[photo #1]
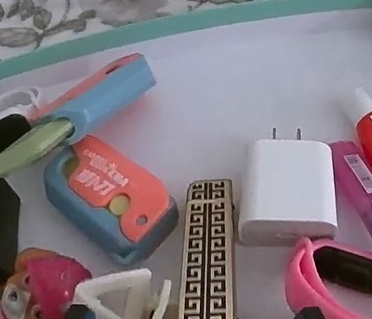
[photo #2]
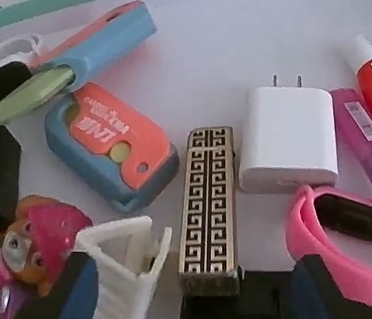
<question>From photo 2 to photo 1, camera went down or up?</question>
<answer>Up</answer>
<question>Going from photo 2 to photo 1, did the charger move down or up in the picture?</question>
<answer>Down</answer>
